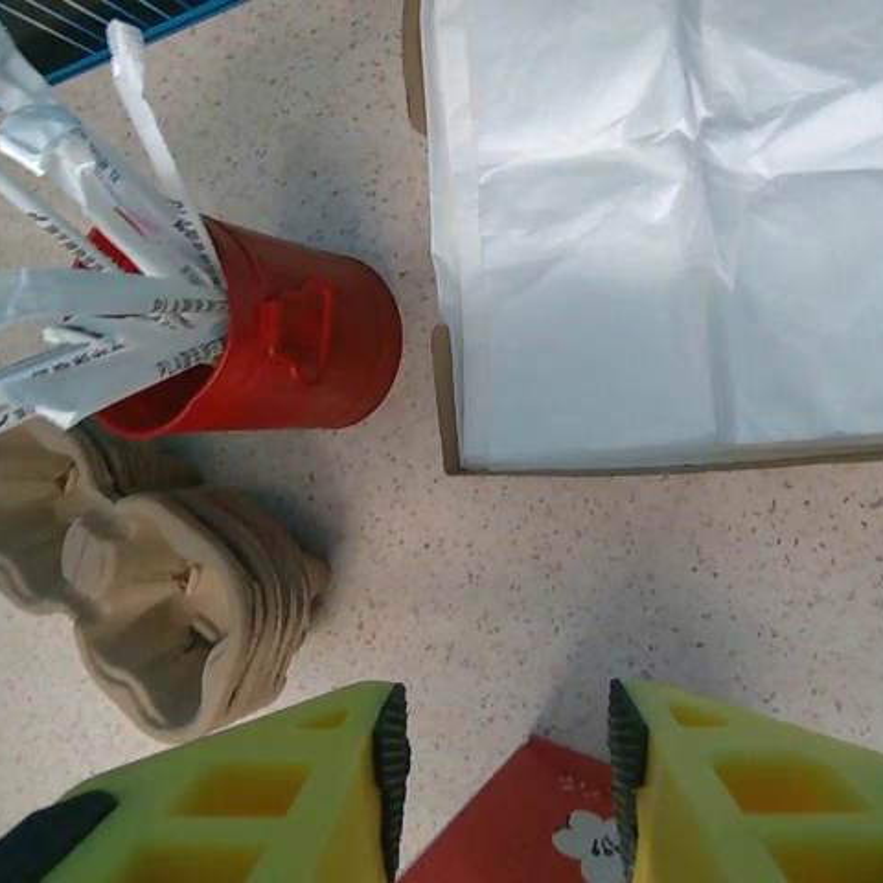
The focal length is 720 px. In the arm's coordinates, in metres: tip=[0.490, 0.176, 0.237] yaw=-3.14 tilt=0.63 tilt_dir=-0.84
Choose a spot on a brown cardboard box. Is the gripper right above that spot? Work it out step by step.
Brown cardboard box: at (412, 56)
Where the gripper would land: (743, 527)
Gap right in the image ≈ -0.124 m
Gap up in the image ≈ 0.199 m
Image right, in the arm's axes = (cos(yaw), sin(yaw)) = (cos(-3.14), sin(-3.14)) = (-1.000, -0.002)
Image up, in the arm's axes = (-sin(yaw), cos(yaw)) = (0.002, -1.000)
Move = gap right · image right + gap up · image up = -0.124 · (-1.000, -0.002) + 0.199 · (0.002, -1.000) = (0.124, -0.199) m
Target = tip + move = (0.490, 0.176) + (0.124, -0.199) = (0.614, -0.023) m
Length of the move = √(0.124² + (-0.199)²) = 0.234 m
Lined up (within 0.02 m)? 0.234 ≥ 0.02, so no
